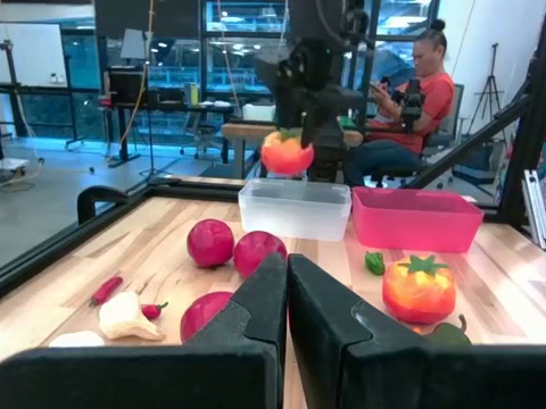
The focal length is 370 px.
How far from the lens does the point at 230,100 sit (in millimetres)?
3996

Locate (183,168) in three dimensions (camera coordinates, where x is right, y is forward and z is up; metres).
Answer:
(-0.931, 3.790, 0.372)

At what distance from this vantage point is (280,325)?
0.07m

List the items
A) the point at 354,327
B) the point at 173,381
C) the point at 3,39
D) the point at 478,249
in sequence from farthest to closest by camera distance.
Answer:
the point at 3,39
the point at 478,249
the point at 354,327
the point at 173,381

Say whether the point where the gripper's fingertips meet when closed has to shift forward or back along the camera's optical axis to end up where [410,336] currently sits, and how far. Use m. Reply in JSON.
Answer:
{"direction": "back", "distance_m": 0.049}

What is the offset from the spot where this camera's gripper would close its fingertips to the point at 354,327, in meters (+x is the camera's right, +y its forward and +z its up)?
(0.010, -0.045, -0.001)

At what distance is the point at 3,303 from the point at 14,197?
3.56 m

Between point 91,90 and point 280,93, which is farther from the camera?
point 91,90

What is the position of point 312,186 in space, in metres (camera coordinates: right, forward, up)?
(0.069, 0.671, 0.032)

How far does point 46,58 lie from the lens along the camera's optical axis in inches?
149.63

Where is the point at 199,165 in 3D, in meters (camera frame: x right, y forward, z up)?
(-0.789, 3.911, 0.419)

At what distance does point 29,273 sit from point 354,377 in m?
0.51

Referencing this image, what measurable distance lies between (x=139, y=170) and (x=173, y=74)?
1.12 m

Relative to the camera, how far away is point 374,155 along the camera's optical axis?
214.3 centimetres

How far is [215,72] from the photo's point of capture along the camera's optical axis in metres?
4.00

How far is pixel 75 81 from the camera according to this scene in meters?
4.05

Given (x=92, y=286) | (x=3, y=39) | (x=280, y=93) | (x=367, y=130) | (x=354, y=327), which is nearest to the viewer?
(x=354, y=327)

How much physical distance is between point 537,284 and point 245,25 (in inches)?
158.58

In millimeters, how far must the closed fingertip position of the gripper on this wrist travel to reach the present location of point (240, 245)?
362

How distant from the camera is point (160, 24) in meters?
3.79

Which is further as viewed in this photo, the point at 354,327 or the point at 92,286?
the point at 92,286

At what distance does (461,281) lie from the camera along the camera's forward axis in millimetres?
504

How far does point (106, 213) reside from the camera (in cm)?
64.5

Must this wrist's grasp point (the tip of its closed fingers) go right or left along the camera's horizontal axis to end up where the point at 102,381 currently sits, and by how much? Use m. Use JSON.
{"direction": "left", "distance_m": 0.021}

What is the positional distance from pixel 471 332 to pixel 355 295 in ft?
1.28

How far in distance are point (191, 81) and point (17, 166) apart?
2.00 m

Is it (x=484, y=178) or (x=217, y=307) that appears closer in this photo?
(x=217, y=307)
